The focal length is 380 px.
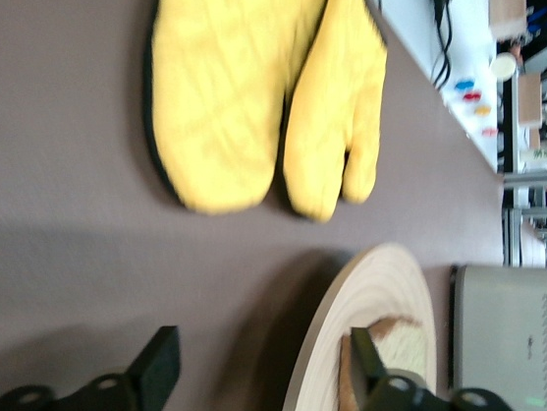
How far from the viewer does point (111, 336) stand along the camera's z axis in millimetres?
171

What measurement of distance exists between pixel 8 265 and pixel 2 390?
0.045 meters

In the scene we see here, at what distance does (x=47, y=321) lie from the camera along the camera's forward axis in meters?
0.151

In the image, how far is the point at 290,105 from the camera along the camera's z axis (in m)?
0.261

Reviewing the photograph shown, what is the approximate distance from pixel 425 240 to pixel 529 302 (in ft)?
0.708

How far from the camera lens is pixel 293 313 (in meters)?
0.281

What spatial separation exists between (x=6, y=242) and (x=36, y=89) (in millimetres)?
60

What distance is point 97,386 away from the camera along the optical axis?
110mm

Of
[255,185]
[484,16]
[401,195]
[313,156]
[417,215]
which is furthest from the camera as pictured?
[484,16]

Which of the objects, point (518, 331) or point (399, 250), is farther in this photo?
point (518, 331)

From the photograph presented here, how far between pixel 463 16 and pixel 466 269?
567 millimetres

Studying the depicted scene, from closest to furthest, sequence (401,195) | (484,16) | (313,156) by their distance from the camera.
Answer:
(313,156) → (401,195) → (484,16)

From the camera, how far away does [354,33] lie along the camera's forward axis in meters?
0.302

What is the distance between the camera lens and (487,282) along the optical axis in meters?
0.630

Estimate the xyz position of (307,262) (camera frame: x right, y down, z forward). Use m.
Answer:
(0.027, 0.045, 0.300)

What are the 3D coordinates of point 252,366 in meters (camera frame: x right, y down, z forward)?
(-0.013, 0.104, 0.244)

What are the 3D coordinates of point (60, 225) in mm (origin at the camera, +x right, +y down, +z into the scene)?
(-86, 8, 157)

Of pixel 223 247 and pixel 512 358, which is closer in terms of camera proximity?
pixel 223 247

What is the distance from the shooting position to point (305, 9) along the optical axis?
0.276 meters

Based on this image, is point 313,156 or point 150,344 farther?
point 313,156

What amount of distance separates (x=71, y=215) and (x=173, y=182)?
0.047 m

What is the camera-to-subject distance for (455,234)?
699 millimetres

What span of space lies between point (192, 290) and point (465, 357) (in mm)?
602
